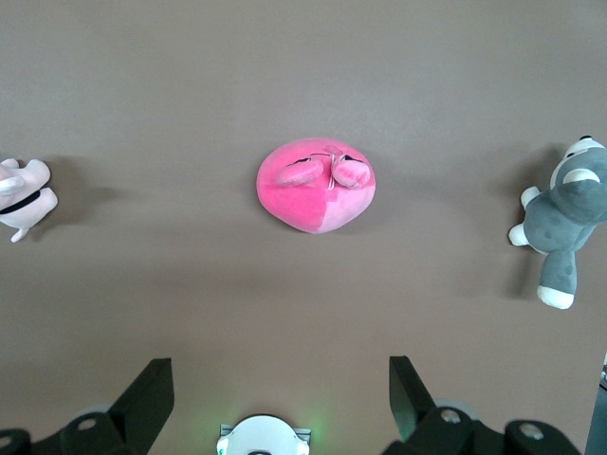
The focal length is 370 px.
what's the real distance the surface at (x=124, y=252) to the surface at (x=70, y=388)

approximately 31.0 centimetres

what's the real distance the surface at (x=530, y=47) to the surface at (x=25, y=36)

approximately 86.9 centimetres

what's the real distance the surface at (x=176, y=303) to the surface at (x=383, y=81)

approximately 56.0 centimetres

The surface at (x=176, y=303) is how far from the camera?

approximately 70.6 centimetres

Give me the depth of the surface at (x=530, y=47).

approximately 63.4 centimetres

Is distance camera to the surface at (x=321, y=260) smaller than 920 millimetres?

yes

